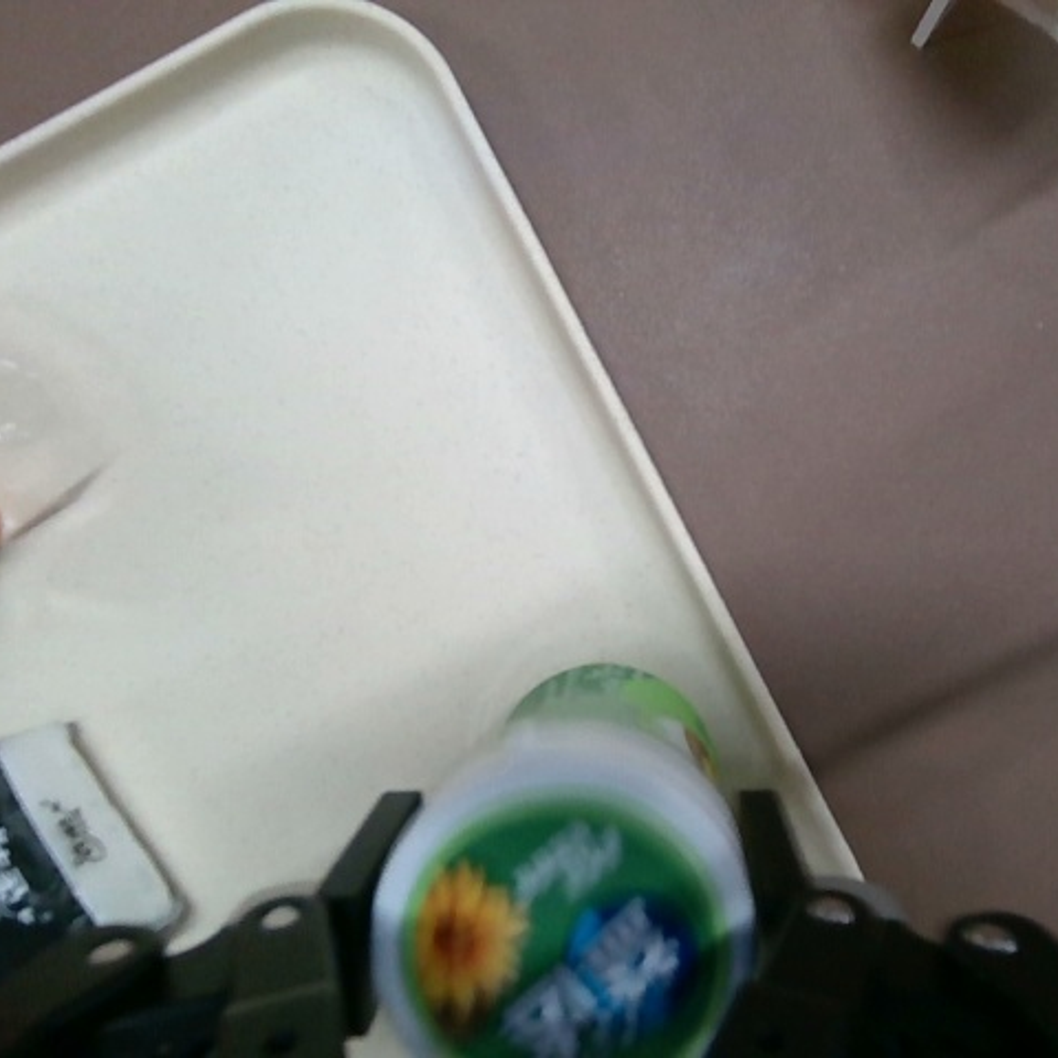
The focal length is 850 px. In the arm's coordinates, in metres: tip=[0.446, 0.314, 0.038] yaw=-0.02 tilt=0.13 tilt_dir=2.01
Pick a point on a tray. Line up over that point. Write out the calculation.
Tray: at (375, 505)
Where the gripper would land: (584, 822)
Offset right in the image ≈ -0.054 m
Offset up in the image ≈ 0.060 m
Image right, in the arm's axes = (cos(yaw), sin(yaw)) = (cos(-0.02), sin(-0.02)) = (1.000, -0.020)
Image up, in the arm's axes = (-sin(yaw), cos(yaw)) = (0.020, 1.000)
Move = offset right · image right + offset up · image up = -0.054 · (1.000, -0.020) + 0.060 · (0.020, 1.000) = (-0.053, 0.061) m
Target = tip + move = (0.446, 0.314) + (-0.053, 0.061) = (0.393, 0.375) m
Distance to move = √((-0.053)² + 0.061²) = 0.081 m
Lined up already (within 0.02 m)? 0.081 ≥ 0.02, so no
